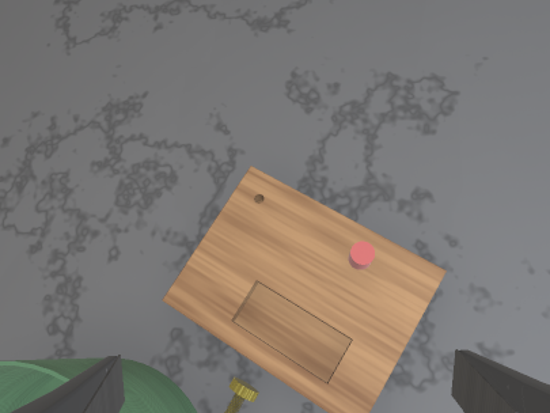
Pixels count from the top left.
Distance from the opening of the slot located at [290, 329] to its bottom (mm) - 9 mm
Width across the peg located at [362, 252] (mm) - 11 mm
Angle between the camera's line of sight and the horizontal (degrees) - 71 degrees
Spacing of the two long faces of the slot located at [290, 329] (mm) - 24 mm
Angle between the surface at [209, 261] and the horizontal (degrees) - 0 degrees
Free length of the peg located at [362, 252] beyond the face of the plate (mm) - 14 mm
